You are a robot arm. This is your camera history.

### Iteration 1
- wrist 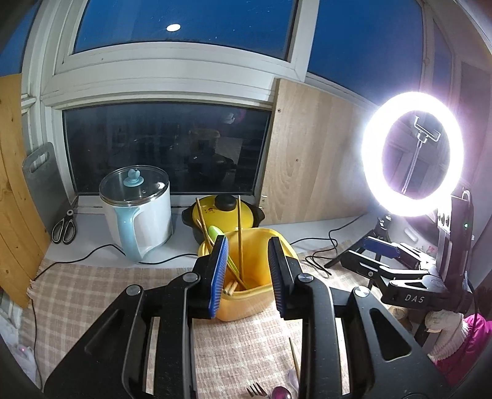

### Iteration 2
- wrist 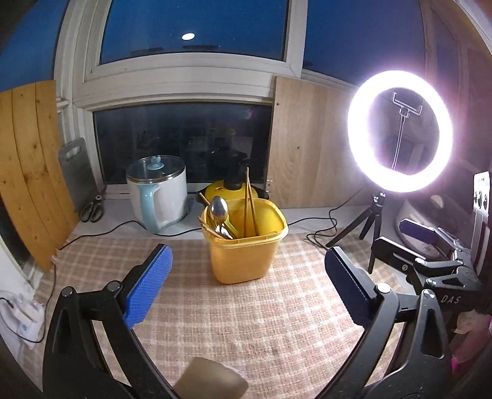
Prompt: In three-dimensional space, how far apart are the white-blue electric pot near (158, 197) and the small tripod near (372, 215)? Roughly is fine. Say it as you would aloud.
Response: fifty-two centimetres

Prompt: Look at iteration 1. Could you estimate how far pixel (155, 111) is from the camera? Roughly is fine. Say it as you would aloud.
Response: forty-two centimetres

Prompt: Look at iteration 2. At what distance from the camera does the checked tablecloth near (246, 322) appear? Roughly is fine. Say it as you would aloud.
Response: twenty-nine centimetres

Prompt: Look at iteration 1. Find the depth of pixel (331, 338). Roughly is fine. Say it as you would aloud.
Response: four centimetres

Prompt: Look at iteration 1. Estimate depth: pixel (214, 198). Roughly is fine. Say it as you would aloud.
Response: forty-three centimetres

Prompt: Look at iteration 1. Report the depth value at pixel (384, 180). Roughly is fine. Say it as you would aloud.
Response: thirty-one centimetres

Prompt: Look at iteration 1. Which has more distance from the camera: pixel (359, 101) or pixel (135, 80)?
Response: pixel (359, 101)

